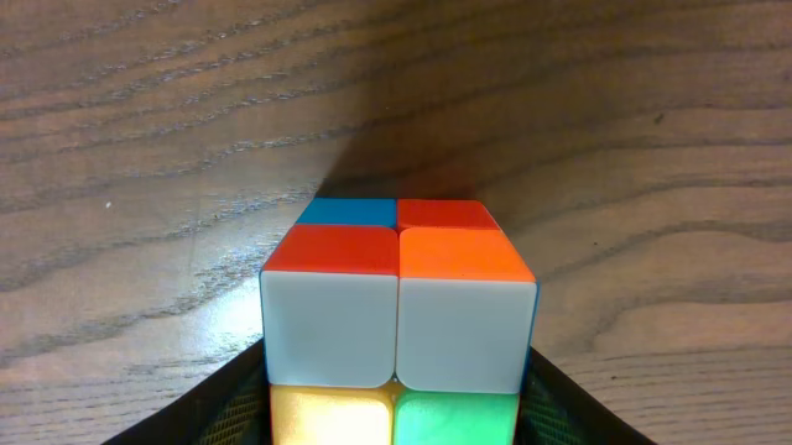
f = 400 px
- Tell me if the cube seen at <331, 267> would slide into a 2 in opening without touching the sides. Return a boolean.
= True
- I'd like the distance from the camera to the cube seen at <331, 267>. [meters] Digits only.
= 0.074
